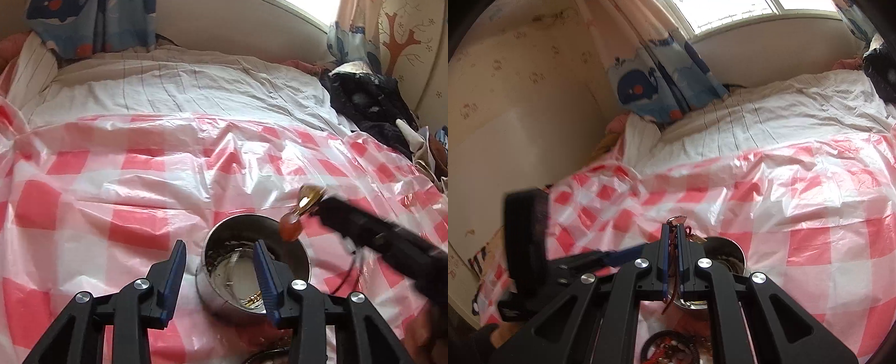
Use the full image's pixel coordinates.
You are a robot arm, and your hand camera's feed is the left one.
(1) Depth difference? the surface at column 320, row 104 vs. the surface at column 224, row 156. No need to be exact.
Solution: About 434 millimetres
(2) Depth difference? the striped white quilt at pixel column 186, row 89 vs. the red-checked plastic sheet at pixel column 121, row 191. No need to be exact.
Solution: About 307 millimetres
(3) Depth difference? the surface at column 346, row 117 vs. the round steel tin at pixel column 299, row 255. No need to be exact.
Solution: About 494 millimetres
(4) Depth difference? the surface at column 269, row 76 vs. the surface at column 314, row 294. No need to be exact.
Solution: About 664 millimetres
